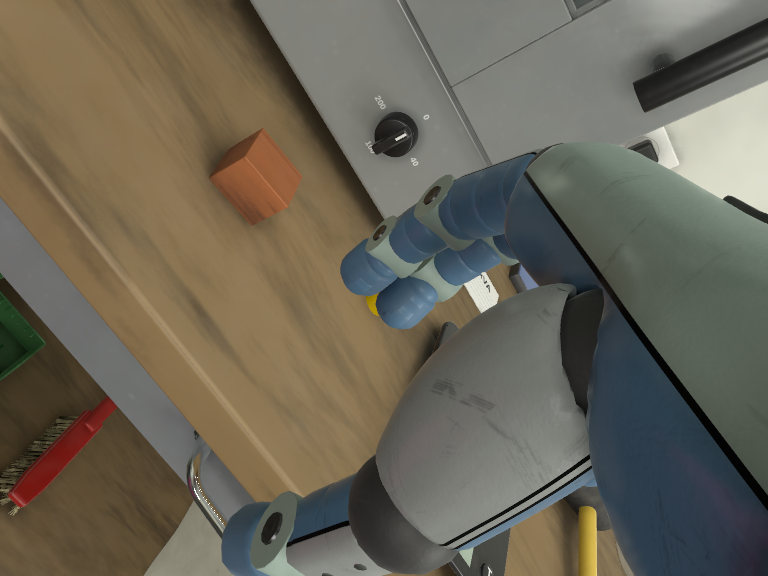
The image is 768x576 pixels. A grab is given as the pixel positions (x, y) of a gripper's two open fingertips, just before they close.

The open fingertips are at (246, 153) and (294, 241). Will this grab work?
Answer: No

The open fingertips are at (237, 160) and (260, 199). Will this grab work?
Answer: No

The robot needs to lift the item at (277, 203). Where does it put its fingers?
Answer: [[214, 144], [277, 217]]

